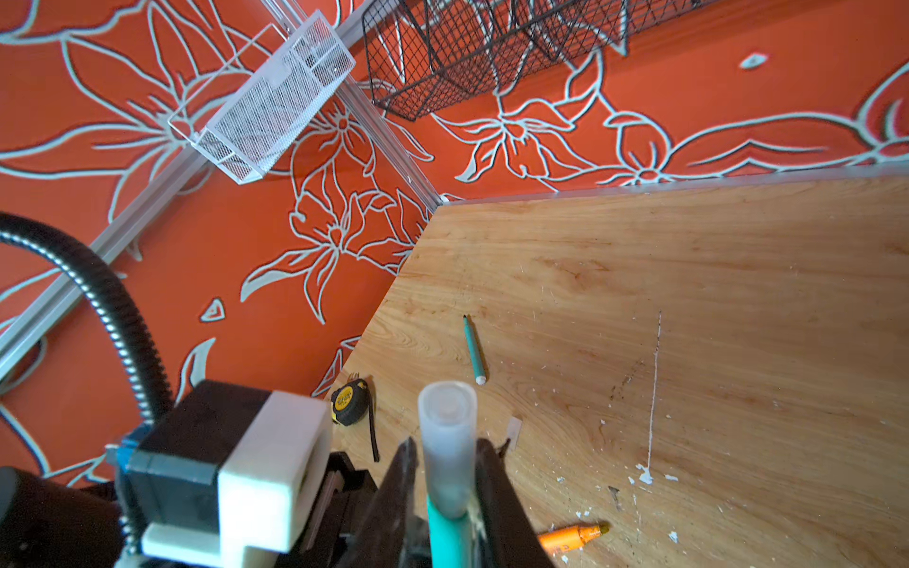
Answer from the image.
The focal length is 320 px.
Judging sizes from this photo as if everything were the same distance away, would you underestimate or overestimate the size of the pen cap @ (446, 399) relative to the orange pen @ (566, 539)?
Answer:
overestimate
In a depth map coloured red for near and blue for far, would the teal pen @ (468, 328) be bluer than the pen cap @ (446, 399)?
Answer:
yes
